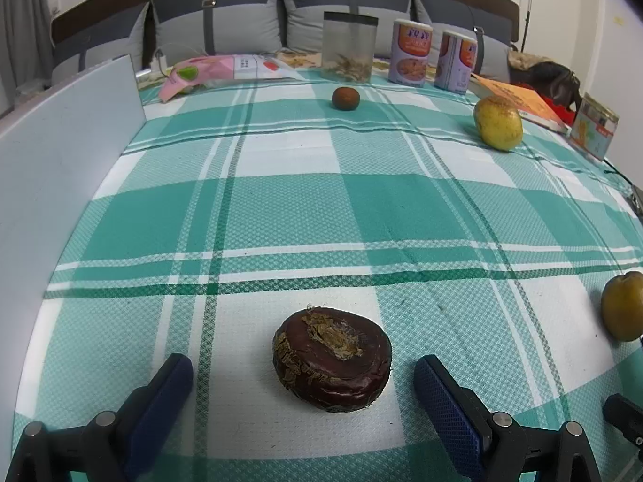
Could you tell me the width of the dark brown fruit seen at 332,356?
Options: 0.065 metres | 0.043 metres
0.043 metres
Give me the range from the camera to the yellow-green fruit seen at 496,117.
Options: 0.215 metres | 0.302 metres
0.215 metres
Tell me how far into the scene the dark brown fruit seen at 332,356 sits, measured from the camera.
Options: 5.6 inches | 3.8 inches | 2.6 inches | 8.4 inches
3.8 inches
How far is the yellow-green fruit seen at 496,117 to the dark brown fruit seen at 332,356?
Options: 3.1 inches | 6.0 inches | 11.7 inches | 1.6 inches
11.7 inches
